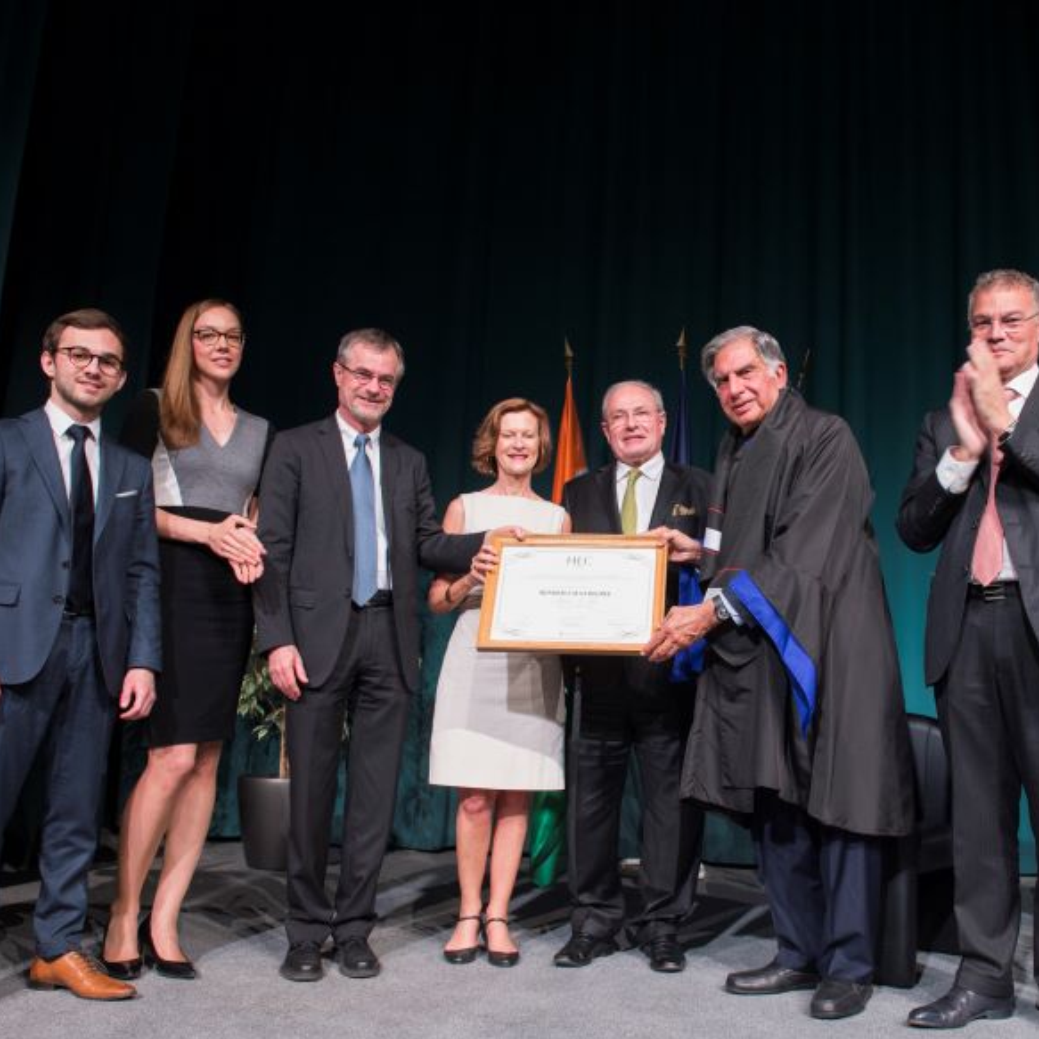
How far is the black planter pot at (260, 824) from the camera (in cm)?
465.6
